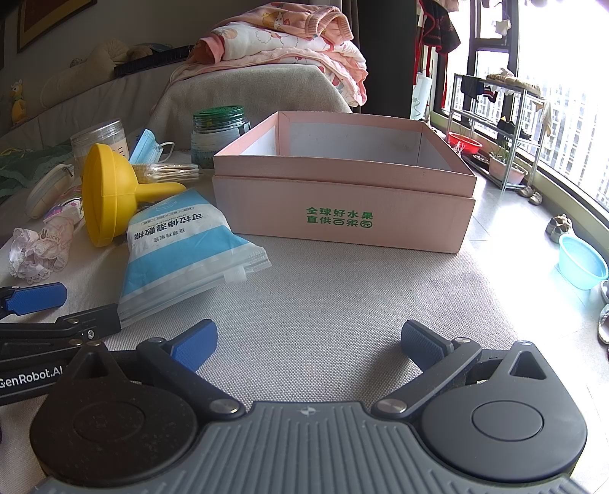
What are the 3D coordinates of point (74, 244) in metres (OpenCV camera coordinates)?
(-0.248, -0.013, 0.226)

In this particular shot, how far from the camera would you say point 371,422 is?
2.02 inches

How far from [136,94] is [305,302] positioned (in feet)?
3.685

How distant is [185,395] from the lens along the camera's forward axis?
5.9cm

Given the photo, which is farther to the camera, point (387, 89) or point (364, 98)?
point (387, 89)

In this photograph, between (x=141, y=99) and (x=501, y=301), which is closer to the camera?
(x=501, y=301)

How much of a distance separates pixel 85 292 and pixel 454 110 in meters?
2.783

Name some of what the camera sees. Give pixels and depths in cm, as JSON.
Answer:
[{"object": "cotton bag", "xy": [179, 247], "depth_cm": 15.2}, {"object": "open pink cardboard box", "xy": [343, 224], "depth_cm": 20.8}]

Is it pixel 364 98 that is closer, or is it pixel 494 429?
pixel 494 429

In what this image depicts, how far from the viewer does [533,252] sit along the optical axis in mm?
1078

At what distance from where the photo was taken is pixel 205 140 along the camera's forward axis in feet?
0.964

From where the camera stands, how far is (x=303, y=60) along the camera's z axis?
15.57 inches

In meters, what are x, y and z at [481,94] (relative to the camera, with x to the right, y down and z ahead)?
(1.408, -1.311, 1.699)

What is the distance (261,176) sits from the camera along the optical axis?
0.643ft

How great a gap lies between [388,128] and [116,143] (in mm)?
337

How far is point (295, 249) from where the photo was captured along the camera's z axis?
8.40 inches

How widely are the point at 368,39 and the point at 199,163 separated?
73.7cm

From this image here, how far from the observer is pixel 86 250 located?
0.216 metres
